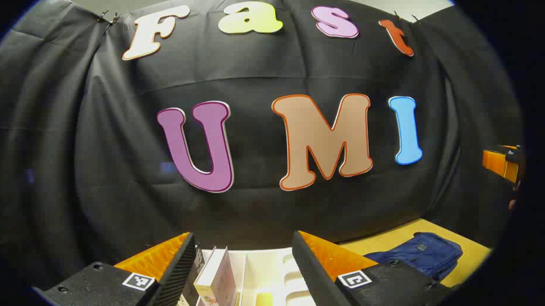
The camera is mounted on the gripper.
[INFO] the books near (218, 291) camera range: 23.2 centimeters.
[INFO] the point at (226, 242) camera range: 61.4 centimeters.
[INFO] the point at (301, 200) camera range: 58.8 centimeters.
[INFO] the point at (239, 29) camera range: 53.7 centimeters.
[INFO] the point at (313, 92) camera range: 55.4 centimeters.
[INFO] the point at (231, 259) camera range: 40.7 centimeters.
